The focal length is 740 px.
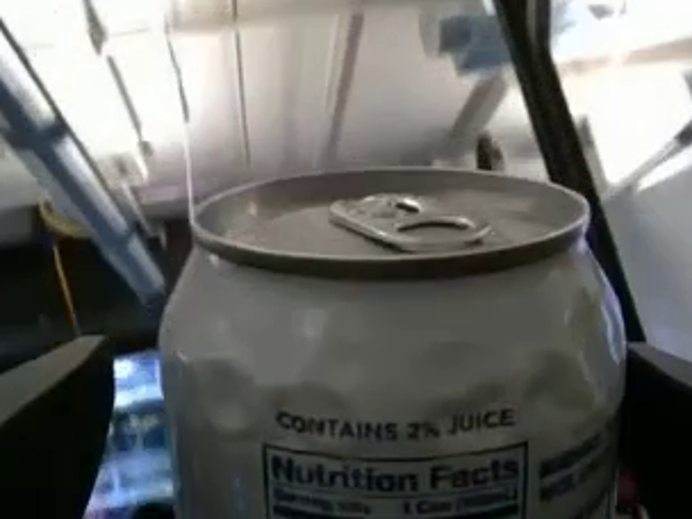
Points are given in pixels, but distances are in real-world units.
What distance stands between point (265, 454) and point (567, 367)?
33 mm

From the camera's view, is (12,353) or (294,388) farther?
(12,353)

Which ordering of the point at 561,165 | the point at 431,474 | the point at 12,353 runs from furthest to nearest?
1. the point at 12,353
2. the point at 561,165
3. the point at 431,474

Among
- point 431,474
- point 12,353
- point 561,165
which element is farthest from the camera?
point 12,353

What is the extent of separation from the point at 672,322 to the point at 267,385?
3.966m

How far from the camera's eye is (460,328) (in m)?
0.076

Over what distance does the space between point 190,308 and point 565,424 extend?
0.043 meters

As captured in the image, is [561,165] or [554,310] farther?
[561,165]

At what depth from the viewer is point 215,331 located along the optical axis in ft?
0.265

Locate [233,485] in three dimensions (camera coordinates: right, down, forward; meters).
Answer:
(-0.012, 0.025, 0.080)

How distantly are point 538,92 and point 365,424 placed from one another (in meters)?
0.708

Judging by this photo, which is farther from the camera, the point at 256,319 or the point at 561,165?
the point at 561,165

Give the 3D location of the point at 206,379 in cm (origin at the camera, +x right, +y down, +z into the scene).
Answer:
(-1.6, 1.3, 8.1)

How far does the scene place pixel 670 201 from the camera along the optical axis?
12.584 ft

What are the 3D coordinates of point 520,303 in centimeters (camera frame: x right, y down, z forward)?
(1.8, 0.5, 7.9)

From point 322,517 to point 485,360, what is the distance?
0.076 feet

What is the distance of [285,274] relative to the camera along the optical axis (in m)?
0.079

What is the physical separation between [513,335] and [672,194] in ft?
13.491

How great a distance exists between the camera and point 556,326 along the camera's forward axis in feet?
0.262

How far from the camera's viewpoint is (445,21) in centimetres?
295.4

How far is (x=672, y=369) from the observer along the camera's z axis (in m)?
0.095

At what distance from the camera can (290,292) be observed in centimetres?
7.8

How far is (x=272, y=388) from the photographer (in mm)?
76
